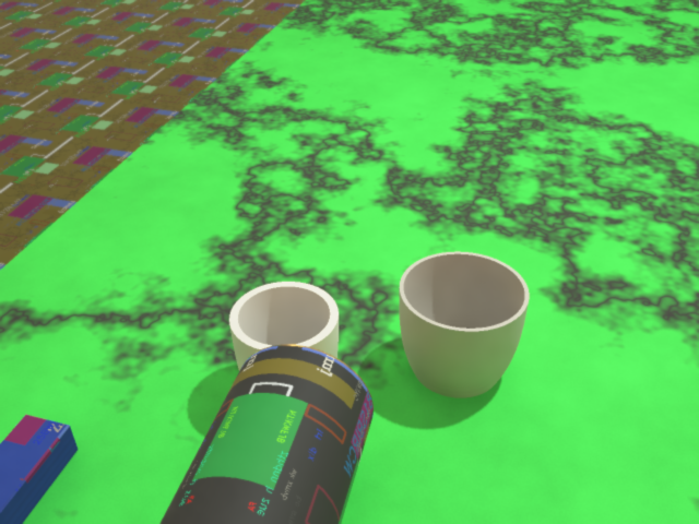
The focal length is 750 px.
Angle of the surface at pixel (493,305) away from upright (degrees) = 8°
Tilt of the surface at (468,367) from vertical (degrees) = 6°
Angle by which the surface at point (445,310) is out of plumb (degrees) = 13°
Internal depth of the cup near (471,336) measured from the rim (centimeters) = 4.7 centimeters
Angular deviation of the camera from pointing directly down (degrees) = 54°
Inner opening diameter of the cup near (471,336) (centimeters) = 6.2 centimeters
